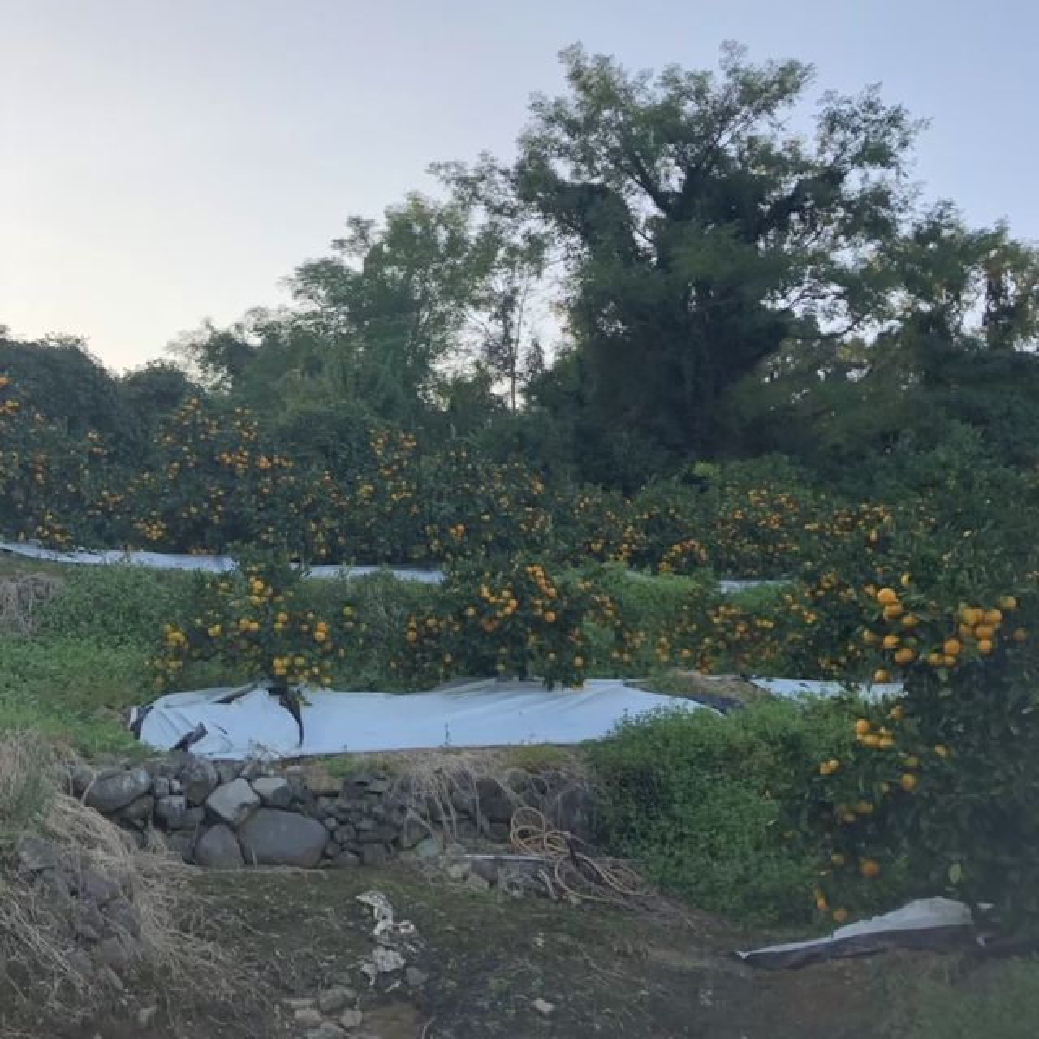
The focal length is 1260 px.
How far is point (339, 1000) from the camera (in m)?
4.688
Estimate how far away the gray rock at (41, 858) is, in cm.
454.7
